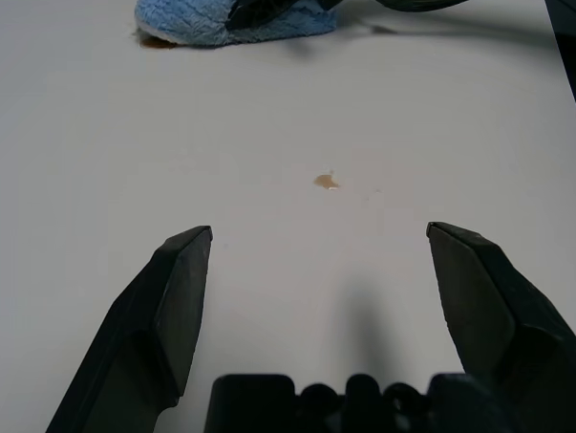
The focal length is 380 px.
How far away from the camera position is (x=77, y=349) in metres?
0.15

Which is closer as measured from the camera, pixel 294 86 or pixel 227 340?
pixel 227 340

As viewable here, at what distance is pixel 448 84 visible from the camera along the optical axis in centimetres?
30.1

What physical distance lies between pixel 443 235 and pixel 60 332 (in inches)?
5.87

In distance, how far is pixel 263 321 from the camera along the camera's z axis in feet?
0.53

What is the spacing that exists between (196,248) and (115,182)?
0.12 metres

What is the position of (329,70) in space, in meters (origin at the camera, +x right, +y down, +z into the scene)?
(0.033, -0.117, 0.303)

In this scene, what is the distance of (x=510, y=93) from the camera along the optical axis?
11.73 inches

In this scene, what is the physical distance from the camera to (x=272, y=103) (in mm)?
268

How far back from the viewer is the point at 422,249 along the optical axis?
19.4 cm

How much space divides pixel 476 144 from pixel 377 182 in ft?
0.28

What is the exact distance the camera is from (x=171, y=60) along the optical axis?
11.55 inches

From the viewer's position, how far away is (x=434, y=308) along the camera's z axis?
6.79 inches

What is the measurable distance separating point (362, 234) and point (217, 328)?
0.09 metres

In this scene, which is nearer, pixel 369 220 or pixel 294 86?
pixel 369 220

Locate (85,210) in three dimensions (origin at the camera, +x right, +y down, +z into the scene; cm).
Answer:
(-10.3, -0.3, 19.2)

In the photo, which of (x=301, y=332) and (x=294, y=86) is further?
(x=294, y=86)

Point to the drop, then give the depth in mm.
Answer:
(327, 182), 221 mm
